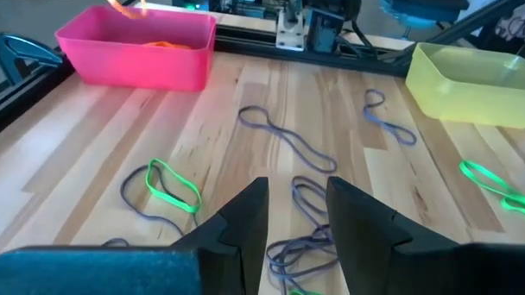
Would the gripper's fingertips be past the pink basket at x=99, y=45 after a 11 centimeters push forward? Answer in JSON.
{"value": false}

Which way along the image's horizontal axis does the yellow basket at x=476, y=86 need to go to meet the pink basket at x=99, y=45? Reply with left or right. Answer in JSON.
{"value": "left"}

